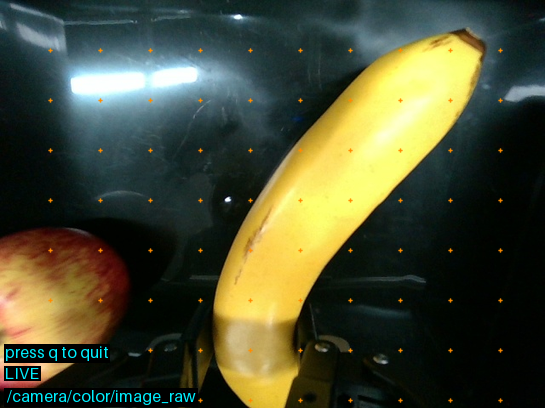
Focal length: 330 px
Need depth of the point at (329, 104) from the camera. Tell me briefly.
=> About 15.5 cm from the camera.
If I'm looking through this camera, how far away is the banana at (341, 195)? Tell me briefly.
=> Looks like 11.1 cm.
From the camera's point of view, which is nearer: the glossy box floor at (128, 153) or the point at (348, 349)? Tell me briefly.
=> Looks like the point at (348, 349).
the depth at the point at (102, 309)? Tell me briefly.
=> Approximately 14.9 cm.
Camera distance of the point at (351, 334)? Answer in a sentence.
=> Its depth is about 19.1 cm.
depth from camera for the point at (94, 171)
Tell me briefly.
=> 17.8 cm, roughly.
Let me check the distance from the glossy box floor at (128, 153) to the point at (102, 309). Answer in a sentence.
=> That's roughly 7.9 cm.
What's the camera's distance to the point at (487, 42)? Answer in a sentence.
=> It's about 14.1 cm away.
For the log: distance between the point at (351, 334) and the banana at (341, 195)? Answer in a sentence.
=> My estimate is 11.3 cm.
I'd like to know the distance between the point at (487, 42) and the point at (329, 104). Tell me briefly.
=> Best guess: 7.1 cm.
